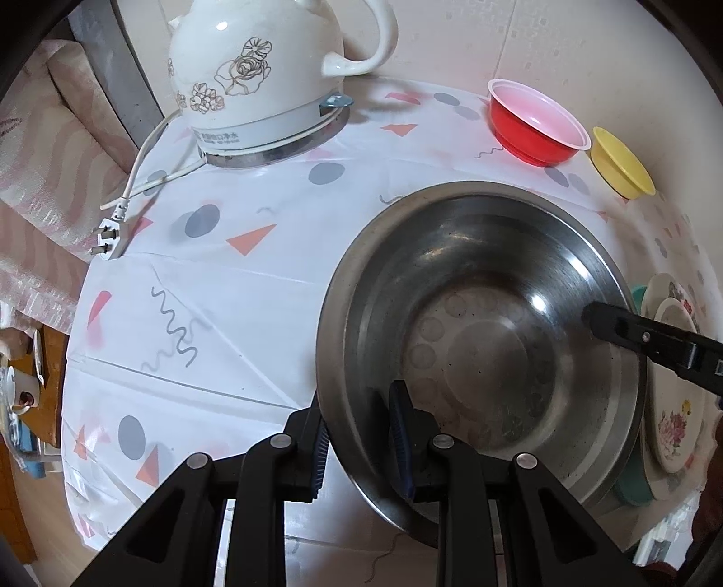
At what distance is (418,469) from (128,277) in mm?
230

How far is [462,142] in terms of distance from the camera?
0.203m

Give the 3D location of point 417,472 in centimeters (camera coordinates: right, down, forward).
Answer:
(1.6, 4.4, 6.7)

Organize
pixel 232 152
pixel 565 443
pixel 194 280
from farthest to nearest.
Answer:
pixel 232 152, pixel 194 280, pixel 565 443

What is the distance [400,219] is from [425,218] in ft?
0.049

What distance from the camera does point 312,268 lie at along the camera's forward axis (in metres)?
0.159

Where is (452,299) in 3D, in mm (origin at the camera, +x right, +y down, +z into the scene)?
(52, -8, 147)

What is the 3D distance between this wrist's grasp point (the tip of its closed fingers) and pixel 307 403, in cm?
2.8

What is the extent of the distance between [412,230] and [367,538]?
6.21 inches

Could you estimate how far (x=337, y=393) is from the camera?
0.091 meters

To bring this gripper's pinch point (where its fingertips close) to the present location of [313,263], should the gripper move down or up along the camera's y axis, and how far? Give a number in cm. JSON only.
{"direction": "up", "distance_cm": 6.4}

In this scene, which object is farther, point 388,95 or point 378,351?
point 388,95

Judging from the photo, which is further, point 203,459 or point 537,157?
point 537,157

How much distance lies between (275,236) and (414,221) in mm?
92

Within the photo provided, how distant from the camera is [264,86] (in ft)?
0.425

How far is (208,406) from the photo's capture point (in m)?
0.133

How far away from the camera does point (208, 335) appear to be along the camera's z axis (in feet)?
0.480

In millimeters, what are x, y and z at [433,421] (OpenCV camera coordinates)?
(25, 36, 86)

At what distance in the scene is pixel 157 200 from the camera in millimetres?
184

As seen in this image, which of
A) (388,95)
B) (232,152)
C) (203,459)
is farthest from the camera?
(388,95)

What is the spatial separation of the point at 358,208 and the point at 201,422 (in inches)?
6.44

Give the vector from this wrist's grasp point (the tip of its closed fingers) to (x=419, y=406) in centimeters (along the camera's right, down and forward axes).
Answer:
(3.1, 1.2, 0.2)

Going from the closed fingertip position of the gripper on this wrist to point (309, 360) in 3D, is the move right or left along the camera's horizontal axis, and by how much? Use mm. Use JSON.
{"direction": "left", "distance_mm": 26}

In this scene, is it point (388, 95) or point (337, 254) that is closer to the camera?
point (337, 254)

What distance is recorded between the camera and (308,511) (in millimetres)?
116

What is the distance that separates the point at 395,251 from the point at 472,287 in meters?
0.059

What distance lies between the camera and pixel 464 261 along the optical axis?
0.141 m
